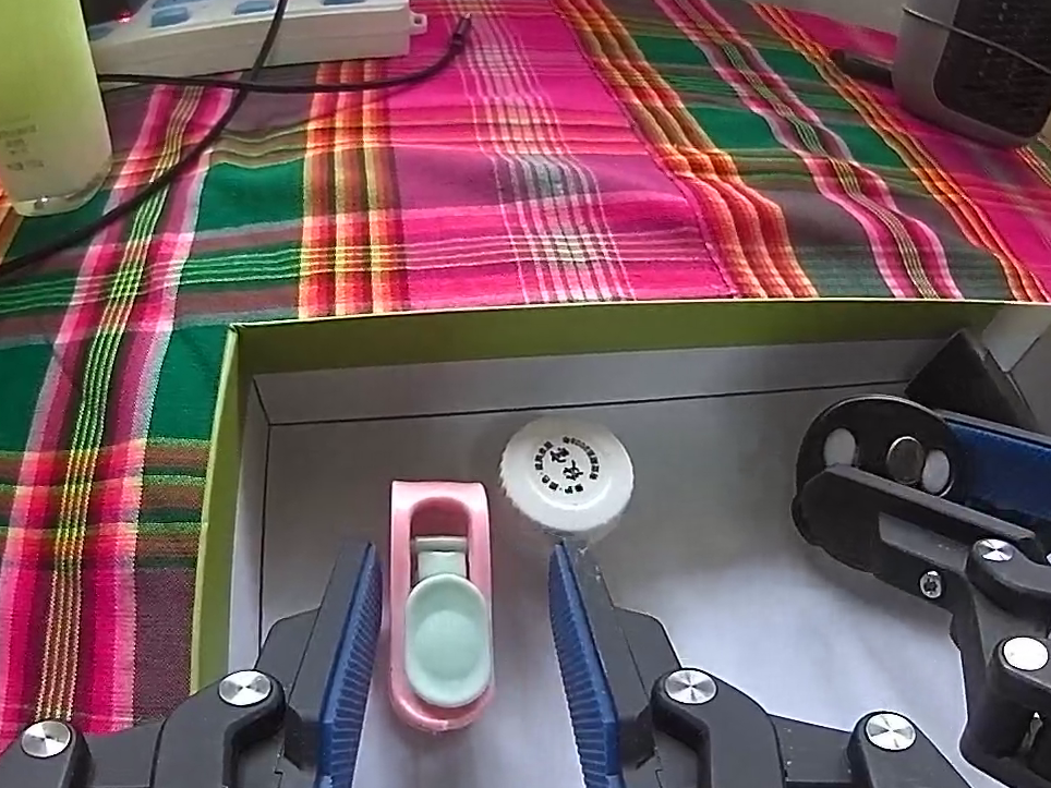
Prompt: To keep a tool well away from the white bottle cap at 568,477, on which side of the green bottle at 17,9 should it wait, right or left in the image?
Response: left

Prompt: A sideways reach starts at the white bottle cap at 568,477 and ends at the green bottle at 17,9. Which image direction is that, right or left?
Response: left

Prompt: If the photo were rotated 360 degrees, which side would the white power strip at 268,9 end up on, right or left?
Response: left

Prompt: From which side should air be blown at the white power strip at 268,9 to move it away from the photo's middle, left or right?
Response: right

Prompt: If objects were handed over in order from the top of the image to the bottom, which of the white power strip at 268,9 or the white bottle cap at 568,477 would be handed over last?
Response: the white bottle cap

